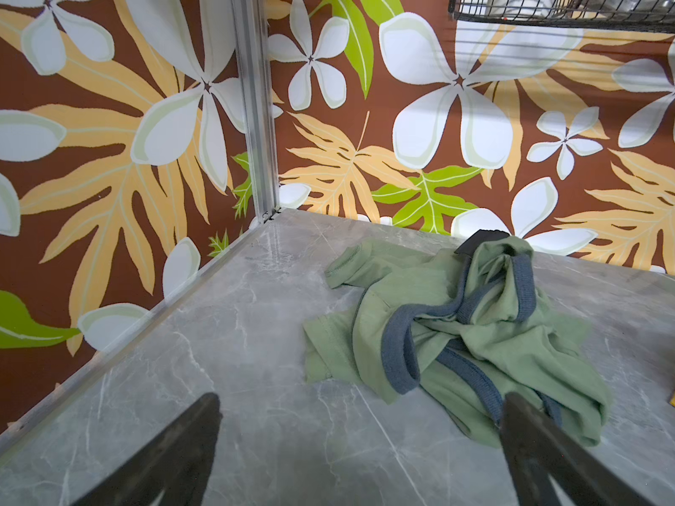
The green fabric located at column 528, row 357 within 200 mm of the fingers' ends?
Answer: yep
